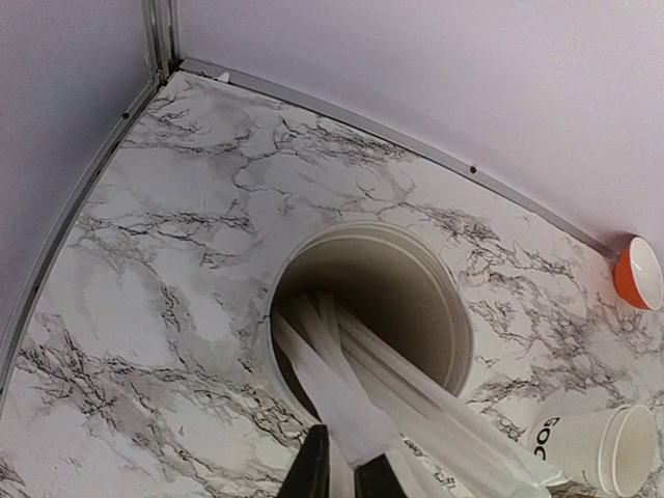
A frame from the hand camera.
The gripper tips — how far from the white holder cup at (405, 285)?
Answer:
12.4 cm
